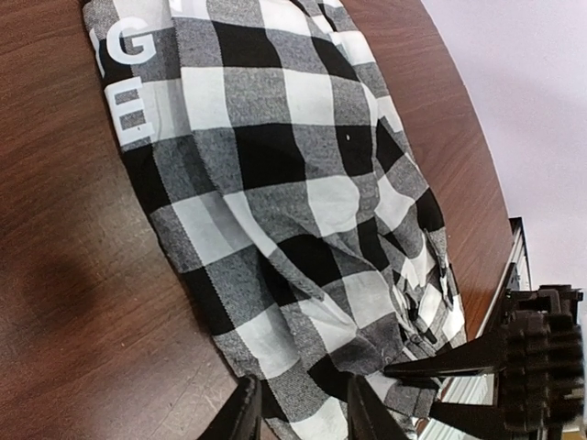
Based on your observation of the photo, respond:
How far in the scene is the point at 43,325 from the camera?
11.3 cm

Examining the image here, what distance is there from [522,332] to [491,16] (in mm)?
544

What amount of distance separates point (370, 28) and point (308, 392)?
0.36 meters

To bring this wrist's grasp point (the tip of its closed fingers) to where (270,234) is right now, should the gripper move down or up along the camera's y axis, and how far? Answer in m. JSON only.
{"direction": "up", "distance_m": 0.050}

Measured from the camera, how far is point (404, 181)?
26.5 cm

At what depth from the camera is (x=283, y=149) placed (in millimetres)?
173

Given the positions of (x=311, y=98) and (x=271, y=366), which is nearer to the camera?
(x=271, y=366)

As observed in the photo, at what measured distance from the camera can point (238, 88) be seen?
15.8 centimetres

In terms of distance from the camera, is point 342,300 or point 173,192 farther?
point 342,300

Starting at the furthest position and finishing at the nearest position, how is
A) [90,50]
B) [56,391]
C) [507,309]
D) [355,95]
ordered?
[507,309]
[355,95]
[90,50]
[56,391]

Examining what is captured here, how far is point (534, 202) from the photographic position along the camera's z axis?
0.51m

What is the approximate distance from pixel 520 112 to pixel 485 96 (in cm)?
7.2

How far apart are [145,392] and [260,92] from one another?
0.18m

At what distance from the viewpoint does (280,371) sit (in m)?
0.16

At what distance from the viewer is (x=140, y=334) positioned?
14.4 centimetres

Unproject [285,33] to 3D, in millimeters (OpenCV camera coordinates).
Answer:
(-11, -133, 181)

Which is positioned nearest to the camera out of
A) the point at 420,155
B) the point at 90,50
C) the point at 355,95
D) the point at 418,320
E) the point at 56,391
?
the point at 56,391

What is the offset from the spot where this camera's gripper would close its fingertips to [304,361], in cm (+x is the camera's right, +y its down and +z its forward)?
(0.1, 2.0, 6.7)

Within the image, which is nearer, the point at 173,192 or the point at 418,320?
the point at 173,192

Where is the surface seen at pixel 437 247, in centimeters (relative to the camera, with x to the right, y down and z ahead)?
(12.8, 1.8, 27.0)

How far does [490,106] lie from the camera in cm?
46.6

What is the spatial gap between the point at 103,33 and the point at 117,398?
0.20 m

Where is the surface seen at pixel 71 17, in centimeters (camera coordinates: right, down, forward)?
(-14.3, -13.2, 12.4)

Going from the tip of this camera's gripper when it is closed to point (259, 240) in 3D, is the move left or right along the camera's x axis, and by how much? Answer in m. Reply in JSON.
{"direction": "left", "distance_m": 0.024}

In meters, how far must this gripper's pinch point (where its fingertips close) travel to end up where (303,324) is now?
0.07

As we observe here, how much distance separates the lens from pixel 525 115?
17.01 inches

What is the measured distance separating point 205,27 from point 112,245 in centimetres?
13.4
